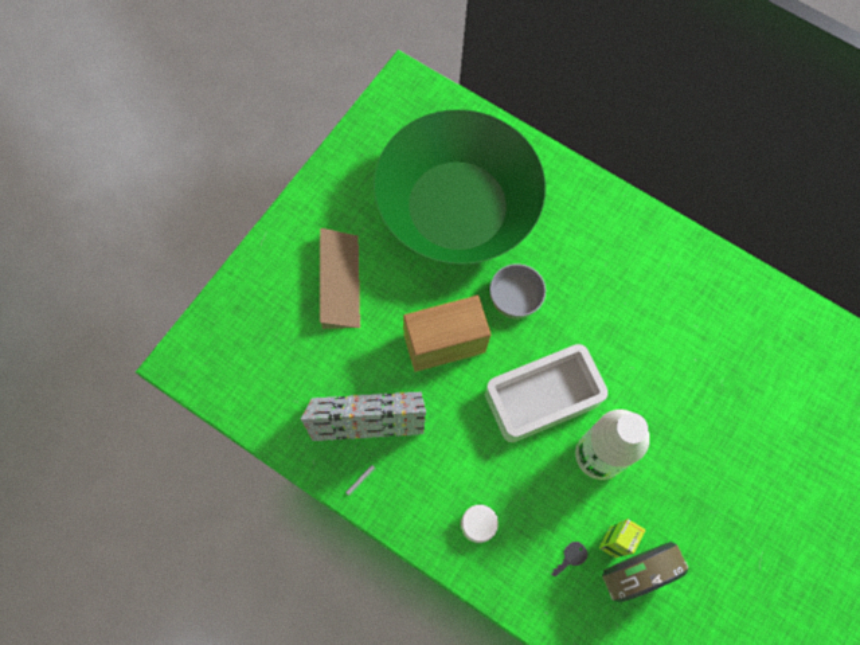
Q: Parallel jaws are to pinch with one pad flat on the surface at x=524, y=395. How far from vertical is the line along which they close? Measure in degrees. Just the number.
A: 0
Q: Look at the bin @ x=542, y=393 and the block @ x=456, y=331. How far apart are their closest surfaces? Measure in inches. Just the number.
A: 1.5
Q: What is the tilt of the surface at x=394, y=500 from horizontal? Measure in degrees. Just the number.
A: 0
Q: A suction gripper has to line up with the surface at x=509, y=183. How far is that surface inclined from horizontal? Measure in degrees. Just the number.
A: 54
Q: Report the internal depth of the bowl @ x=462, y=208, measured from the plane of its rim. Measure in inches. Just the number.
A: 2.2
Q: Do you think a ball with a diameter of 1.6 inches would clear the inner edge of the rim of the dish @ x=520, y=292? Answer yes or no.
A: yes
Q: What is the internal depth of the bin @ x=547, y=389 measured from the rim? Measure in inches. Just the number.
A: 1.1
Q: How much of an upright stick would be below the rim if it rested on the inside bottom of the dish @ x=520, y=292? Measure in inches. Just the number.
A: 0.9
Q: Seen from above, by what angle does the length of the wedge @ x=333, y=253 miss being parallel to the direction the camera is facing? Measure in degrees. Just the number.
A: 7
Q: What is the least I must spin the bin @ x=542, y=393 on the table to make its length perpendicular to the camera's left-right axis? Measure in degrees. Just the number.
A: 63
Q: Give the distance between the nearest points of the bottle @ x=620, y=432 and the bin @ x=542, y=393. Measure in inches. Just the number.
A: 0.9
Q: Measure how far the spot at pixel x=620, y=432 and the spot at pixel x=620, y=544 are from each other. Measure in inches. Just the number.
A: 4.8
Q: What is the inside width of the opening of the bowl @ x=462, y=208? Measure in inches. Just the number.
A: 8.0
